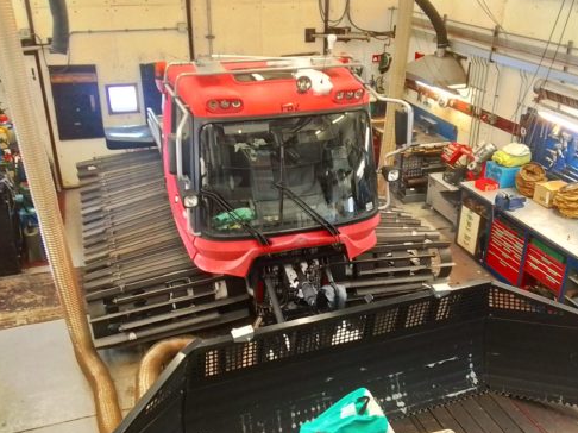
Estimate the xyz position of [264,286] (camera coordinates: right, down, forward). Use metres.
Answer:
(-0.21, 0.59, 4.94)

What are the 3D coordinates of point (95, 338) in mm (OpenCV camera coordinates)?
(-1670, 1056, 5042)

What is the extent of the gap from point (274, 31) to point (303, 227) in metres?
5.74

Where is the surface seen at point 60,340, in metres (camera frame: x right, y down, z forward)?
(-2.20, 1.20, 5.61)

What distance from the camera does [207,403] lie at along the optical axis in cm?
372

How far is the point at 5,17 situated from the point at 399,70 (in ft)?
13.7

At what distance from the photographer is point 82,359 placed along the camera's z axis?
506cm

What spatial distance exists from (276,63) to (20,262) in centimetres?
394

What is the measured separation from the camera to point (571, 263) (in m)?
5.65

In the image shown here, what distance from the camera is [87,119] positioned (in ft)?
29.9

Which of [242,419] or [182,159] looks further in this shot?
[182,159]

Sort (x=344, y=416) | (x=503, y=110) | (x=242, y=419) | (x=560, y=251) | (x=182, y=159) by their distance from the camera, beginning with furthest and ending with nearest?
(x=503, y=110), (x=560, y=251), (x=182, y=159), (x=242, y=419), (x=344, y=416)

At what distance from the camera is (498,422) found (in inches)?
166

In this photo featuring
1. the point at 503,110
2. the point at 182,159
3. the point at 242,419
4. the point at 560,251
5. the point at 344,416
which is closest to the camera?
the point at 344,416

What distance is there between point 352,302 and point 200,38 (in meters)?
5.65

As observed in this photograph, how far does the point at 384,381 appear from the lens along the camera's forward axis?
413cm

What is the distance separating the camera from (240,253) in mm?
4639

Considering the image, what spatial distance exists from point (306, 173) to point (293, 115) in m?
0.48

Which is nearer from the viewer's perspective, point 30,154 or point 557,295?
point 30,154

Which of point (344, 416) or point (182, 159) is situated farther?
point (182, 159)

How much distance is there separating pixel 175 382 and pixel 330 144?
7.62 ft

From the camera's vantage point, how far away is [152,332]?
16.5ft

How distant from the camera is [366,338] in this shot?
4.04 m
